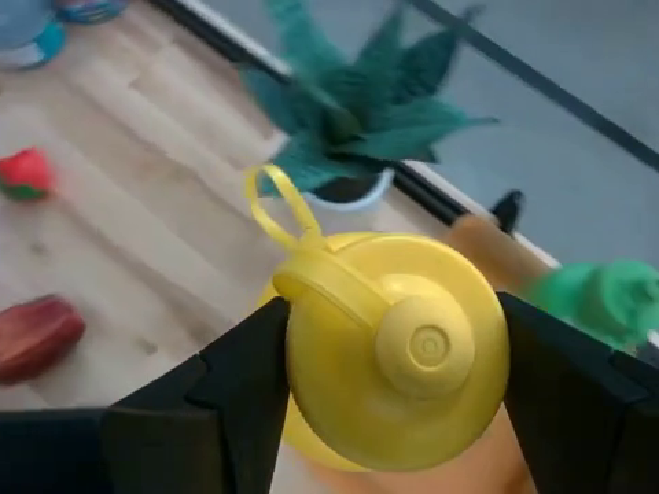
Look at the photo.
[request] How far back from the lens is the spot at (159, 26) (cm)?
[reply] That's 53.1 centimetres.
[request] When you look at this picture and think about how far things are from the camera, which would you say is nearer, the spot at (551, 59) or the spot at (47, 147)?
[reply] The spot at (47, 147).
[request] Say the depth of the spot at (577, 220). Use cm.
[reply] That's 141.0 centimetres.
